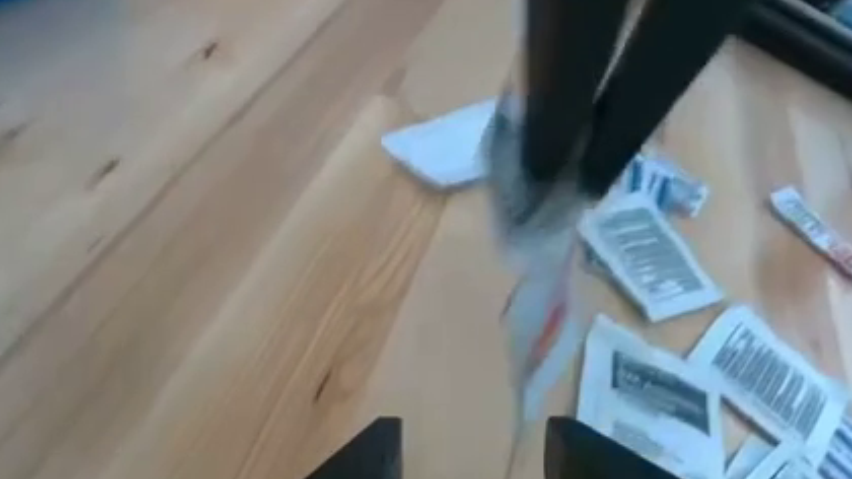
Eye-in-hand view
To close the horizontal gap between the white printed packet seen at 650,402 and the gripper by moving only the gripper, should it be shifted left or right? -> right
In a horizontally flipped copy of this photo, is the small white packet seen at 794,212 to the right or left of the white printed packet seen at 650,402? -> left
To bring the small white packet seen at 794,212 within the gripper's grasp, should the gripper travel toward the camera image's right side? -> yes
